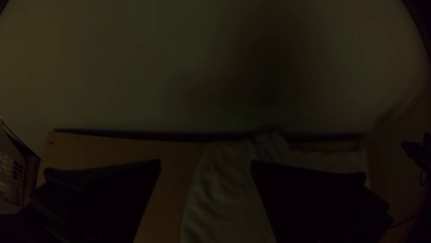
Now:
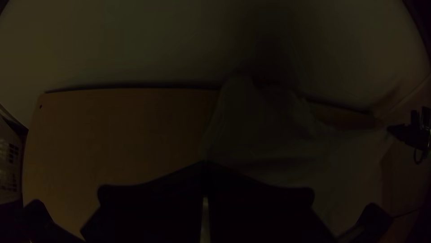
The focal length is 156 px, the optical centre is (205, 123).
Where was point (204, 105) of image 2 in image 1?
[186, 153]
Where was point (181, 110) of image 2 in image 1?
[168, 157]
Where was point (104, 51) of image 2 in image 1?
[105, 108]
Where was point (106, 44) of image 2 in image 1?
[106, 103]
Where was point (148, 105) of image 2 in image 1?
[141, 153]
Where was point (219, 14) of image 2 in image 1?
[192, 85]
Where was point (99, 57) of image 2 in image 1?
[101, 112]
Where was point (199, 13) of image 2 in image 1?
[176, 85]
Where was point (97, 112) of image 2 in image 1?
[101, 155]
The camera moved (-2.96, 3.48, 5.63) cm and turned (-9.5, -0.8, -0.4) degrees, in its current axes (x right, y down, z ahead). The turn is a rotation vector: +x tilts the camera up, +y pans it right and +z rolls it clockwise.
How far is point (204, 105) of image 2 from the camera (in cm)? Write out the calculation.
In image 1: (186, 153)
Lens distortion: small
Corrected for the turn = (186, 153) rotated by (9.5, 0.8, 0.4) degrees = (188, 127)
Parallax in y = 127 − 105 = 22 px
Pixels from centre = 127 − 123 = 4 px
Depth = (focal length × move down − pixels from centre × move ahead) ÷ parallax = (156 × 3.48 − 4 × 5.63) ÷ 22 = (542.88 − 22.52) ÷ 22 = 520.36 ÷ 22 = 23.7 cm
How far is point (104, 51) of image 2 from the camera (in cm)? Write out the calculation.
In image 1: (105, 108)
Lens distortion: too large to triangulate
Depth by eye ≈ 16.3 cm
